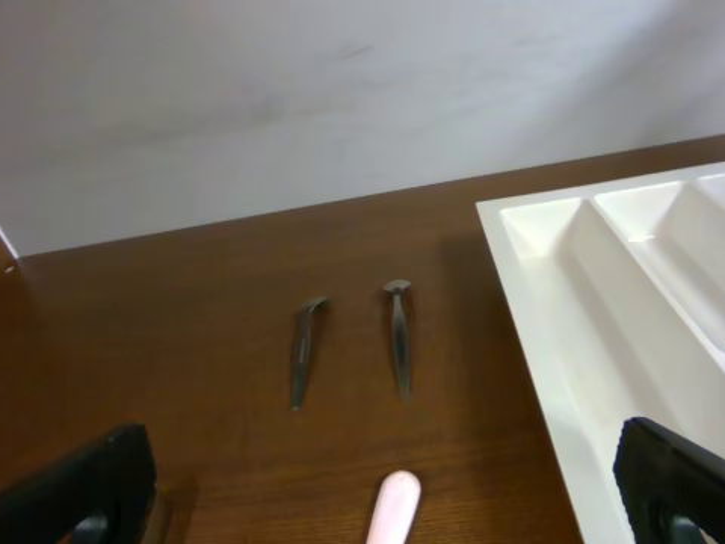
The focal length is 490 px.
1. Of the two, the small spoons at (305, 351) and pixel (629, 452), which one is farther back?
the small spoons at (305, 351)
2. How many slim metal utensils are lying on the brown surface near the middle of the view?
There are two slim metal utensils.
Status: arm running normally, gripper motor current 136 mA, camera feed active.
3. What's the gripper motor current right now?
136 mA
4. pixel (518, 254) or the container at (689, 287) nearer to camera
the container at (689, 287)
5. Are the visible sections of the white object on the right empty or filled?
Empty
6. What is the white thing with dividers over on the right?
A compartment tray
